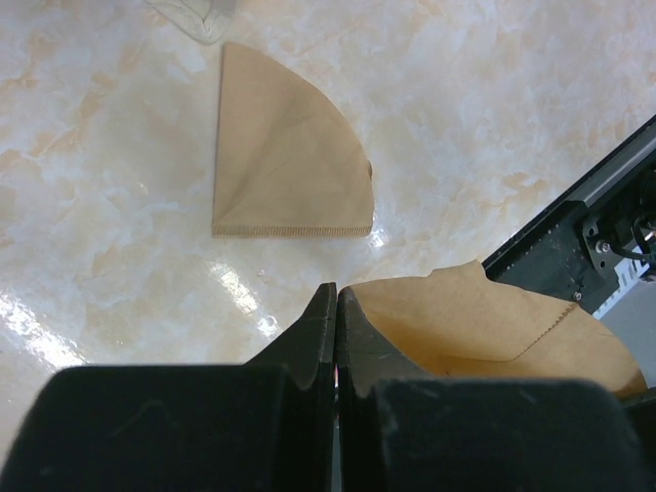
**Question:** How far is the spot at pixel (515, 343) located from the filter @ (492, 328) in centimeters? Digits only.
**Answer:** 1.1

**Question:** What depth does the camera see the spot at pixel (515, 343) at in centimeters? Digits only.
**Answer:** 15.3

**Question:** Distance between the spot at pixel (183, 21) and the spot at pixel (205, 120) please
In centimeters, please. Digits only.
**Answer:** 5.5

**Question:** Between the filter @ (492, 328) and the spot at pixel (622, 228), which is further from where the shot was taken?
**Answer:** spot at pixel (622, 228)

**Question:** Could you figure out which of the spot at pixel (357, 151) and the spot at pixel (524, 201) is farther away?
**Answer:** spot at pixel (524, 201)

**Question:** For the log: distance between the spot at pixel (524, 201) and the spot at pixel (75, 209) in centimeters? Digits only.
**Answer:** 34.0

